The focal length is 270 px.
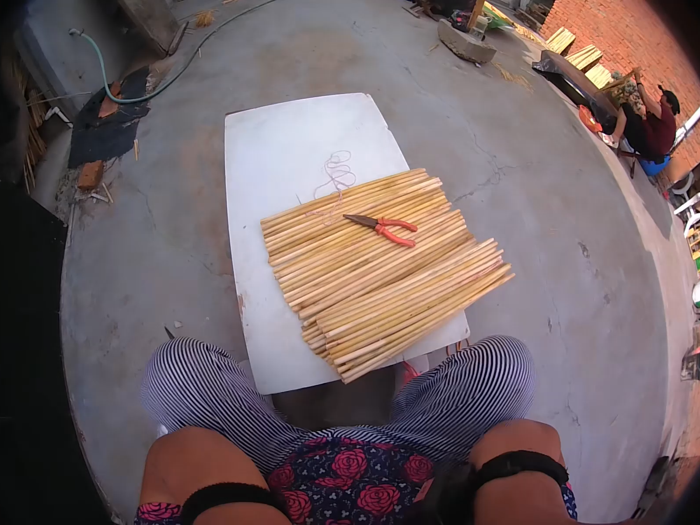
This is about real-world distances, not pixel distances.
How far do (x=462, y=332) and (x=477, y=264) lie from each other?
0.141 meters

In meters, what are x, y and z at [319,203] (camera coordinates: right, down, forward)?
(-0.064, -0.123, 0.554)

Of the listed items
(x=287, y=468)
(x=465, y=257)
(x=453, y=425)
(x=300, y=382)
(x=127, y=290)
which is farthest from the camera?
(x=127, y=290)

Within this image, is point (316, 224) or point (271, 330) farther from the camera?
point (316, 224)

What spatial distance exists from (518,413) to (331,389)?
477mm

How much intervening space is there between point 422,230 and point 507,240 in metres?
0.452

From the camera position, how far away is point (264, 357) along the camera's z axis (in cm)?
45.5

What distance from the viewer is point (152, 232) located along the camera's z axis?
0.684m

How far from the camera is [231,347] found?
24.58 inches

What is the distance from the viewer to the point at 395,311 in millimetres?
454

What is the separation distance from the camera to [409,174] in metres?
0.606

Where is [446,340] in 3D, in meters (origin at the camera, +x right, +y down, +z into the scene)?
(0.196, 0.154, 0.503)

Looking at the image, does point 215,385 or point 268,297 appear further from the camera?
point 268,297

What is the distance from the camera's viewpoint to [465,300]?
47.9cm

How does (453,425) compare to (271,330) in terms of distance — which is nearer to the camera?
(453,425)

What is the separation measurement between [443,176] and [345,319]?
2.202 ft

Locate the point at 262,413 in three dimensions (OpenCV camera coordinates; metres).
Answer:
(-0.123, 0.214, 0.325)

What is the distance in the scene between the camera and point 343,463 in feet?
0.824

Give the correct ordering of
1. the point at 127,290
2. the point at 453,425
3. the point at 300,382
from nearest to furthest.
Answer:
the point at 453,425, the point at 300,382, the point at 127,290

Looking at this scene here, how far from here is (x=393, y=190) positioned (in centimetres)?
58.1

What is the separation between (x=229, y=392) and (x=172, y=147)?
0.920m

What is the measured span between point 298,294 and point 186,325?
15.42 inches

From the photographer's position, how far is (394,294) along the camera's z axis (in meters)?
0.475
